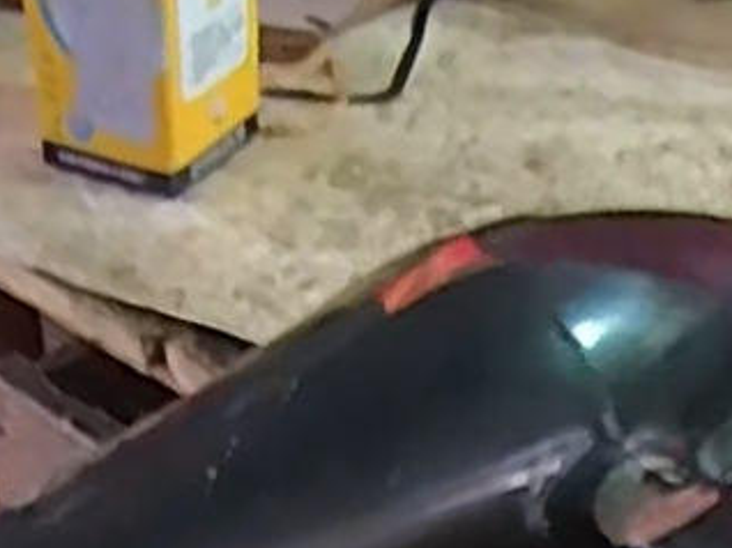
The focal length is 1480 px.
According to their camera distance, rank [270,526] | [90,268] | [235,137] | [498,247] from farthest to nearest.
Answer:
1. [235,137]
2. [90,268]
3. [498,247]
4. [270,526]

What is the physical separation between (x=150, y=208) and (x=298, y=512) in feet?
0.965

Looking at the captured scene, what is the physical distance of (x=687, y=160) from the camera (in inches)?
23.58

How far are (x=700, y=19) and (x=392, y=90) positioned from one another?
0.156m

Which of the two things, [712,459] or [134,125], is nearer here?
[712,459]

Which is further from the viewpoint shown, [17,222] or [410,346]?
[17,222]

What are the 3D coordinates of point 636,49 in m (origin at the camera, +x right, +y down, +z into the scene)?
(0.123, -0.103, 0.682)

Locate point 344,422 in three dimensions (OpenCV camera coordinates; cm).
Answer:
(-0.4, 3.0, 29.9)

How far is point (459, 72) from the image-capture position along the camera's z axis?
66.2cm

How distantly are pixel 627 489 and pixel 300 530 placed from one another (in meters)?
0.064

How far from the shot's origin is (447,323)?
0.310m

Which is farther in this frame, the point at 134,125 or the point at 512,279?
the point at 134,125

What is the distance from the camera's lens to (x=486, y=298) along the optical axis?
312mm

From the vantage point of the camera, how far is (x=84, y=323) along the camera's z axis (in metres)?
0.524

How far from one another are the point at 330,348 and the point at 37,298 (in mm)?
259

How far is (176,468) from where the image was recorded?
28.8cm

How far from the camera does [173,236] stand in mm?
553

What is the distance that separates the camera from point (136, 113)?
1.850ft

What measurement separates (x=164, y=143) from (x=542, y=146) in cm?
15.4

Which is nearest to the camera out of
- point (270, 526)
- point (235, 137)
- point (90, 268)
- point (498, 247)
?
point (270, 526)

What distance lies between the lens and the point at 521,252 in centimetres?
32.1

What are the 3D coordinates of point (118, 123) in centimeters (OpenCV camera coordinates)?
(-9.6, -5.8, 56.7)

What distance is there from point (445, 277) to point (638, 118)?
1.073 ft
